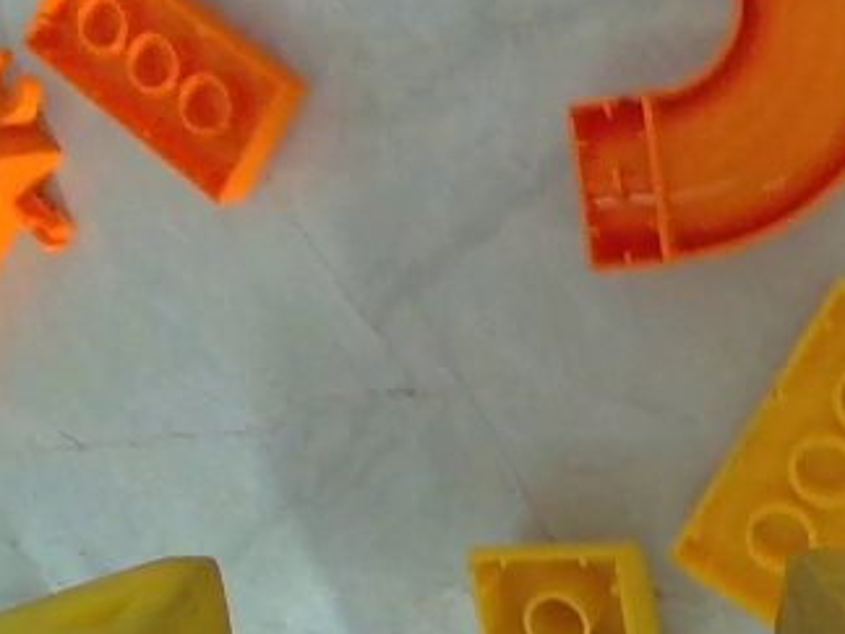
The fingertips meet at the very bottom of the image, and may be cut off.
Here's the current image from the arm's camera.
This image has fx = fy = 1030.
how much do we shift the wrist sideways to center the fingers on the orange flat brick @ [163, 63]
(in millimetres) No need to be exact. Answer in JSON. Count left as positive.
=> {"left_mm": 73}
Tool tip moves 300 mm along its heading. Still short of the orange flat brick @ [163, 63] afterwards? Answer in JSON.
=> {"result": false}
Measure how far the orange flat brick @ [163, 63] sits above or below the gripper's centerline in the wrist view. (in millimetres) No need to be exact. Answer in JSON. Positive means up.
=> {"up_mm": 4}
